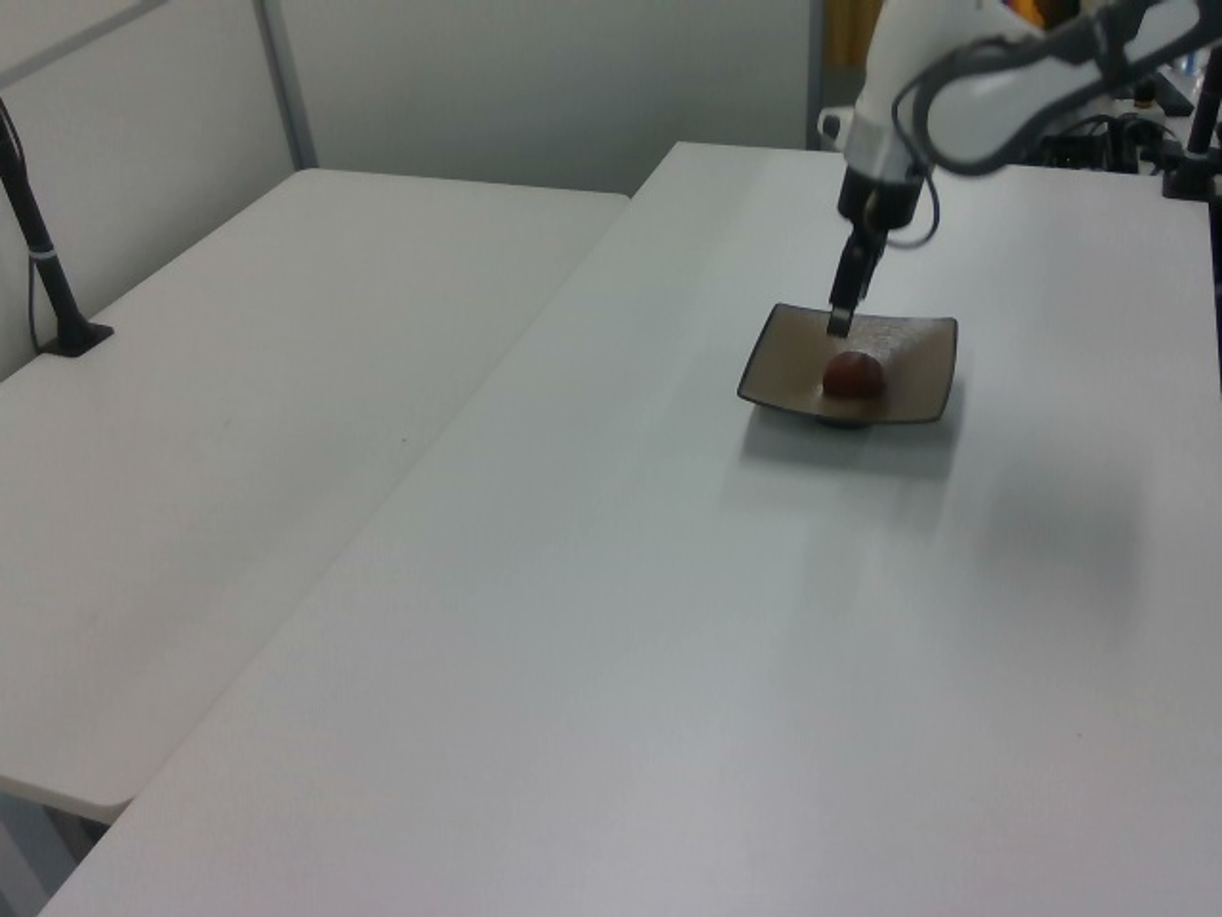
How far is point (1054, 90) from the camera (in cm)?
90.4
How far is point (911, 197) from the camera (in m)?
1.112
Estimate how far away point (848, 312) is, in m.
1.159
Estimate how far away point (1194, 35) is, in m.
0.854
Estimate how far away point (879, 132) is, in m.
1.065
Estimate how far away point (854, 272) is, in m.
1.122
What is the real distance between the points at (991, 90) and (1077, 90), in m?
0.063
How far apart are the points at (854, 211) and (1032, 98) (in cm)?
23.7
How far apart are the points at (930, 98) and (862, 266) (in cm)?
19.9
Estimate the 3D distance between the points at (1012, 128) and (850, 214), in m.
0.222
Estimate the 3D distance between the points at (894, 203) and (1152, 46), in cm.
28.3
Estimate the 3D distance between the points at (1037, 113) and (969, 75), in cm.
6.2
